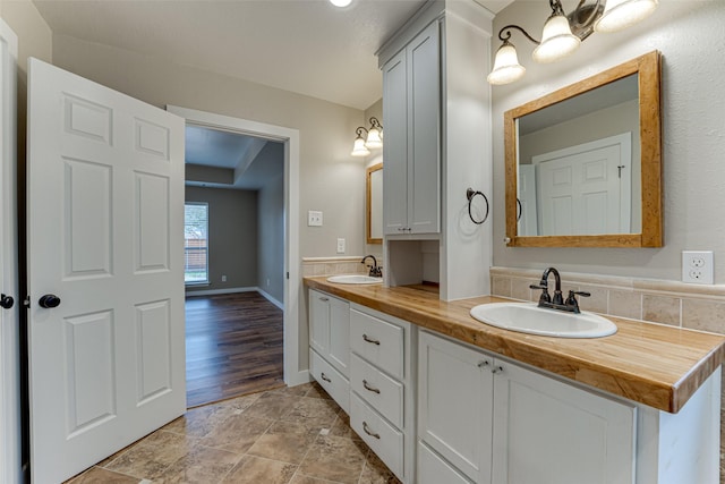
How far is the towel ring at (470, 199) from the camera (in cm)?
161.0
